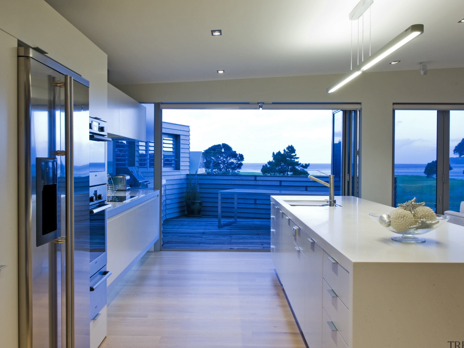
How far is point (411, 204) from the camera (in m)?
1.690
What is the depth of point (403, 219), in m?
1.590
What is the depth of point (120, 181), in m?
4.008
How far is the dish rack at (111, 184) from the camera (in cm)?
385.9
